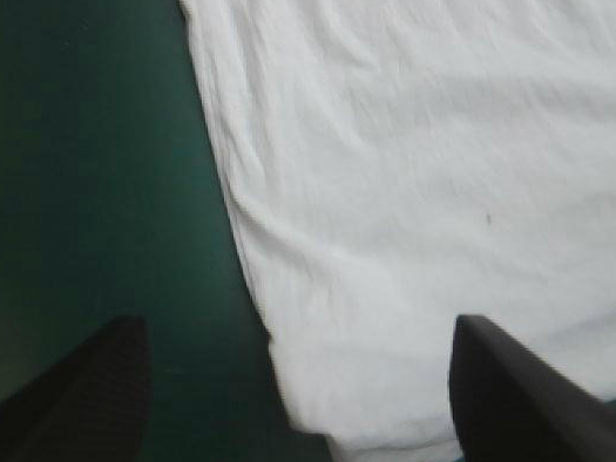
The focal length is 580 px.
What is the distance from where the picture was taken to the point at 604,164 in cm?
33.1

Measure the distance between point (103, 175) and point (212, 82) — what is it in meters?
0.076

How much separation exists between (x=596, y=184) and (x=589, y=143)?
0.079 feet

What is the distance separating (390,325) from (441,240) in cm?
5.3

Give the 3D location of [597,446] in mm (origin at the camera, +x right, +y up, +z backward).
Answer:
(36, -27, -74)

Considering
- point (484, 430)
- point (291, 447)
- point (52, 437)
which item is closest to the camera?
point (52, 437)

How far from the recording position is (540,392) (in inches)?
3.47

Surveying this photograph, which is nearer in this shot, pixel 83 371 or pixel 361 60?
pixel 83 371

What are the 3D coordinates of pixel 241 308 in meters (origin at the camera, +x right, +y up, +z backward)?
(-0.034, -0.039, -0.293)

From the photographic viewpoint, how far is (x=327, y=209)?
0.307 meters

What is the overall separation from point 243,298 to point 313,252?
4.3cm

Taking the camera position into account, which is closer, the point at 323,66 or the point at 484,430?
the point at 484,430

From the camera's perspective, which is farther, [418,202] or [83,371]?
[418,202]

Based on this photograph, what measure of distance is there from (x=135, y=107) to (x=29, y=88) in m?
0.054

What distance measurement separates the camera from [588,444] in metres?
0.075

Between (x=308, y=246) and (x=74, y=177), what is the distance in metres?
0.124

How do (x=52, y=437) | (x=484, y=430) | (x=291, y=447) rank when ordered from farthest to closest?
1. (x=291, y=447)
2. (x=484, y=430)
3. (x=52, y=437)

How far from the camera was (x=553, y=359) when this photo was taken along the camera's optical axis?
0.307m

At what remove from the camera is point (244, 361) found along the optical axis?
0.948ft

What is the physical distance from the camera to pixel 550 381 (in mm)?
91

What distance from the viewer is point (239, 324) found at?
0.957 ft

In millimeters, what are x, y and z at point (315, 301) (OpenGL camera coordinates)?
(4, -36, -297)

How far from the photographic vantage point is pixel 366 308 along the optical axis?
0.301 metres
